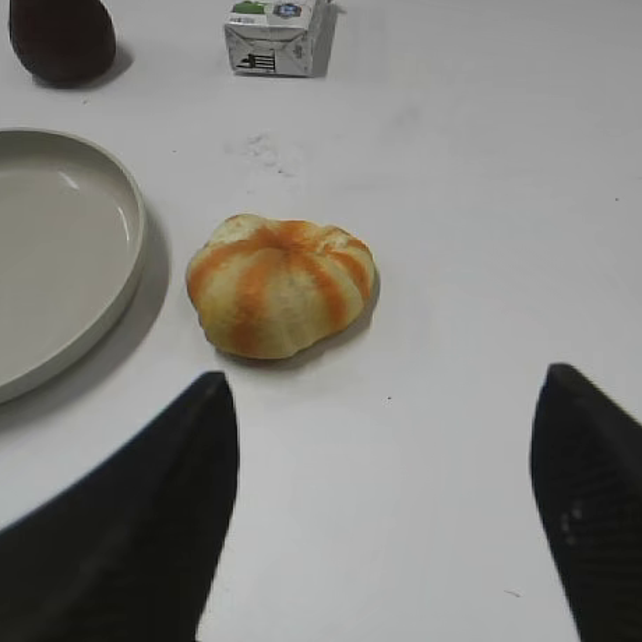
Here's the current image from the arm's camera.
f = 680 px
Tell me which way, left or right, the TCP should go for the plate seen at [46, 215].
For the plate seen at [46, 215], it's left.
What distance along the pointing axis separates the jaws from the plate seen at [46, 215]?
Around 347 mm forward.
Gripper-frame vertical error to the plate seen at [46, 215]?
Move 78 mm down.
